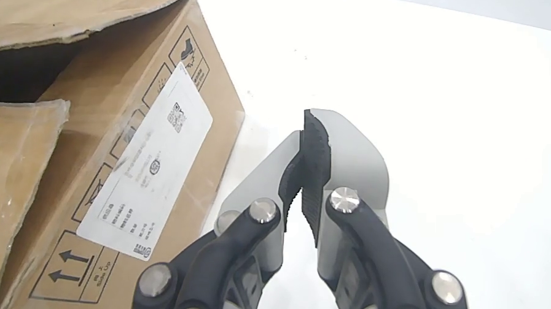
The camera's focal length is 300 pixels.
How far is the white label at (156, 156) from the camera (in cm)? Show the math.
Actual span ≈ 12.3 cm
Edge pixels: (110, 249), (194, 82)
Span in the image = √((194 − 110)² + (249 − 82)²) = 187 px
Distance = focal length × actual span ÷ span in the image = 300 × 12.3 ÷ 187 = 19.7 cm
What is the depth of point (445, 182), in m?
0.291
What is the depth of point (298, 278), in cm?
26.1
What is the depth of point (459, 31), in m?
0.395
